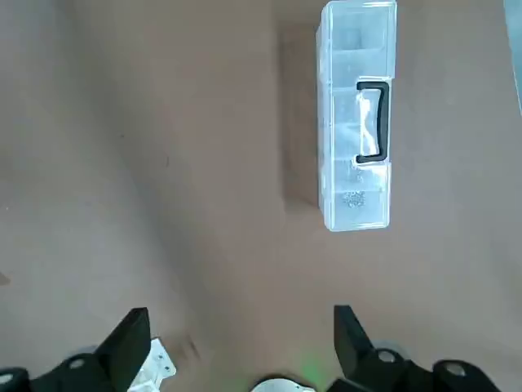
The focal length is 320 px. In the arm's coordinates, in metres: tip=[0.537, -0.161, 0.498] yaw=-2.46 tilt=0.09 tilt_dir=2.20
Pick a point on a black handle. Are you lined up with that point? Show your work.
Black handle: at (383, 106)
Spot straight below the gripper: (259, 174)
Error right in the picture: about 0.198 m
Error up in the picture: about 0.120 m
Picture right, in the arm's axes = (cos(yaw), sin(yaw)) = (cos(-2.46), sin(-2.46)) = (-0.777, -0.630)
Picture up, in the arm's axes = (-sin(yaw), cos(yaw)) = (0.630, -0.777)
Move = error right * picture right + error up * picture up = 0.198 * (-0.777, -0.630) + 0.120 * (0.630, -0.777) = (-0.078, -0.218) m
Target = tip + move = (0.537, -0.161) + (-0.078, -0.218) = (0.459, -0.379) m
Length of the move = sqrt((-0.078)^2 + (-0.218)^2) = 0.232 m
Lined up (within 0.02 m)? 0.232 >= 0.02, so no
